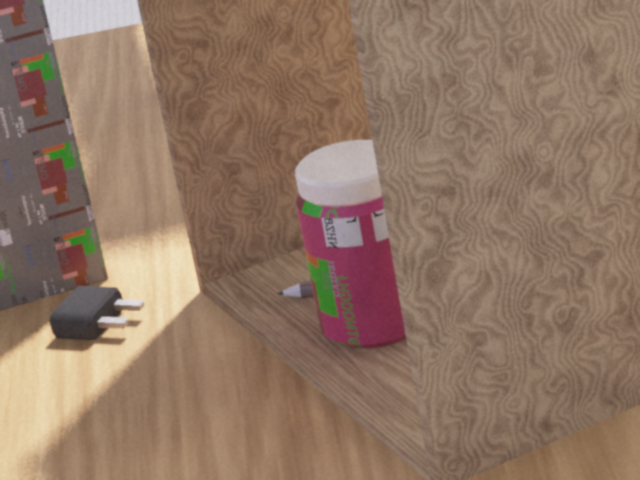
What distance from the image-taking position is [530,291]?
1.099 m

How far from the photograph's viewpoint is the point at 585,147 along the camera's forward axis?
3.564 ft

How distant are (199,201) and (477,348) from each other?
296 mm

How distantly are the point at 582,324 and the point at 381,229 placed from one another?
14.3cm

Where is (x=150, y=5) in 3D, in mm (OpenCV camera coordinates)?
(-99, -137, 1281)

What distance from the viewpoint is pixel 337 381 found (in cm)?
121.9

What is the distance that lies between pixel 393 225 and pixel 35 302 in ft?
1.337

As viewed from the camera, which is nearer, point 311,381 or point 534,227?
point 534,227

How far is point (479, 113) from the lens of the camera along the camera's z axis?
41.38 inches

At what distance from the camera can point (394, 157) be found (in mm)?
1037

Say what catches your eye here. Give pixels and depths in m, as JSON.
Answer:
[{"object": "jar", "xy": [349, 246], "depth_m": 1.213}]

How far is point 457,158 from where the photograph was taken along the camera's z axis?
3.457ft

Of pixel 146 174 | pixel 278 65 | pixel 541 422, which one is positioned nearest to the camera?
pixel 541 422

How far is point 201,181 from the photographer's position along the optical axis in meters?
1.333

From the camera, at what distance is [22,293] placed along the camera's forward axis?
1.389 meters

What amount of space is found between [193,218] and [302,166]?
5.22 inches

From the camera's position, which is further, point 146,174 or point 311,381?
point 146,174

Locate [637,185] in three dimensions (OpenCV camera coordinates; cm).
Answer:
(16.1, -2.8, 110.9)
